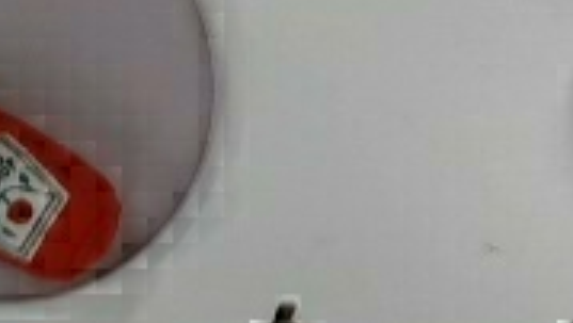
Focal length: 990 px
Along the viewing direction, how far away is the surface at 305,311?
The camera is 56.9 cm from the surface at 305,311.
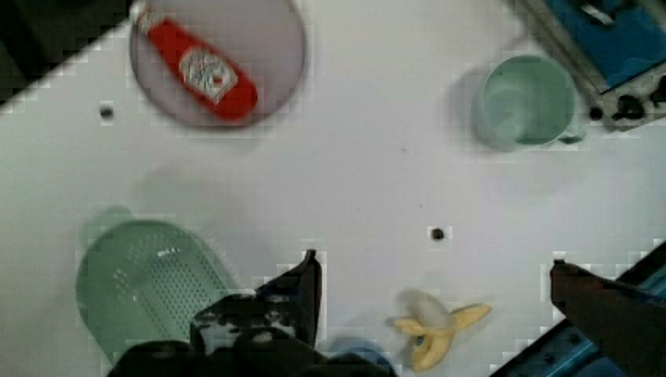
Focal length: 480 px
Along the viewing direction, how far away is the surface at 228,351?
The camera is 10.0 cm from the surface at 228,351.
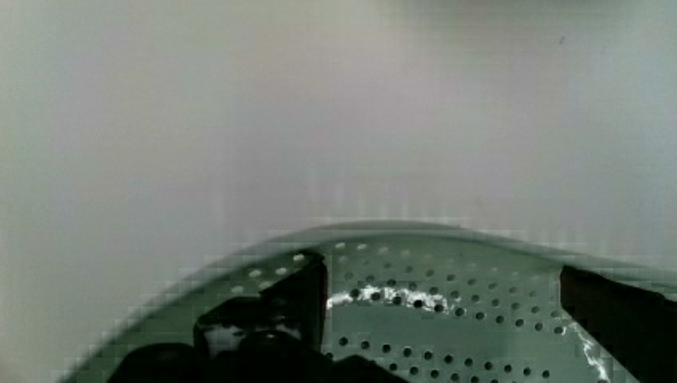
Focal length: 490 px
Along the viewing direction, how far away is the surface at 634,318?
The camera is 13.0 cm from the surface at 634,318.
